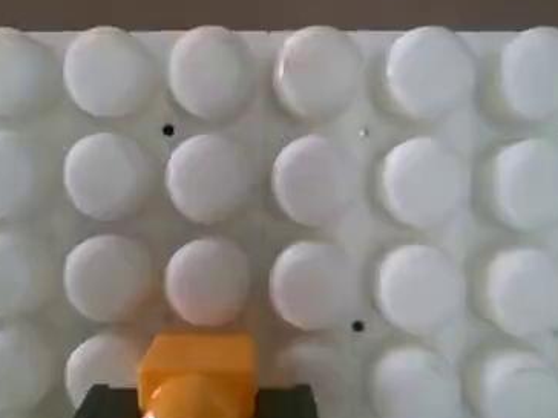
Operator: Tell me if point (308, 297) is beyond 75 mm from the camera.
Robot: Yes.
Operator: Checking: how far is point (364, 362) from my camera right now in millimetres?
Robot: About 183 mm from the camera.
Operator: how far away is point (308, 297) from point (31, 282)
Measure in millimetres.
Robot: 86 mm or so.
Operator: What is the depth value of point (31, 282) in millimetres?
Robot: Maybe 180 mm.
